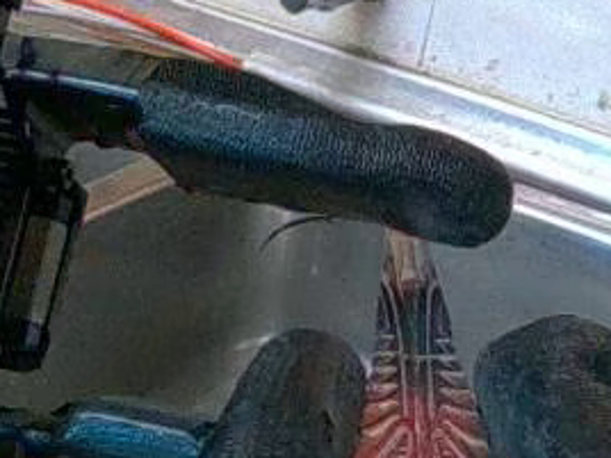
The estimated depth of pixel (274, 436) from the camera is seven centimetres.
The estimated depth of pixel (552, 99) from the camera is fifty-seven centimetres.
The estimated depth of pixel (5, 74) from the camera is fifteen centimetres.
